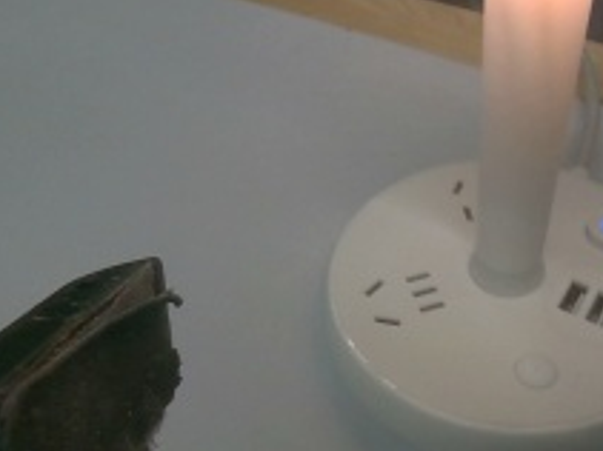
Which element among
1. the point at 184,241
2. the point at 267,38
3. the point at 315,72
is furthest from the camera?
the point at 267,38

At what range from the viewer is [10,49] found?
1.318 ft

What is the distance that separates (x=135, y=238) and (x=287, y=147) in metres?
0.081

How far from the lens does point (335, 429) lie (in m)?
0.194

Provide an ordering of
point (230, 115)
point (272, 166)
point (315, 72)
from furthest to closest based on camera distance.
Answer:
point (315, 72)
point (230, 115)
point (272, 166)

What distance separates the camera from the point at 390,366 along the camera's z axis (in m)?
0.174

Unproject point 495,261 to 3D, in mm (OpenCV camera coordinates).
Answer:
(59, 11, 180)

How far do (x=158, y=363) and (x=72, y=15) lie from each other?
39.4cm

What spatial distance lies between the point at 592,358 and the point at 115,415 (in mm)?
136

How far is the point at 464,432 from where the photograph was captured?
0.159 m

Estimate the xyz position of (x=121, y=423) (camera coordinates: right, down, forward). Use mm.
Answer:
(-21, 24, 79)

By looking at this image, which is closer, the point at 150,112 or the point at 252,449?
the point at 252,449

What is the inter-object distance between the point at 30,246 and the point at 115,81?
12.5cm

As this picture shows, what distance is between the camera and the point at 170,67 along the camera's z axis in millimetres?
369

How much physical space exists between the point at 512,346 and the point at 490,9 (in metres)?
0.093

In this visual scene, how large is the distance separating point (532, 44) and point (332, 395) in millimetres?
126

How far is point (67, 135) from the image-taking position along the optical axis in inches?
12.98

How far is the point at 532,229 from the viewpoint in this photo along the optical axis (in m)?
0.169

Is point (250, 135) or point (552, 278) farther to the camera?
point (250, 135)

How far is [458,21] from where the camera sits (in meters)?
0.414

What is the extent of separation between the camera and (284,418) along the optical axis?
199 mm

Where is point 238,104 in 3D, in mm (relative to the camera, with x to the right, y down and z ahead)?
(-31, -63, 334)

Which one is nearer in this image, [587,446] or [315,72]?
[587,446]
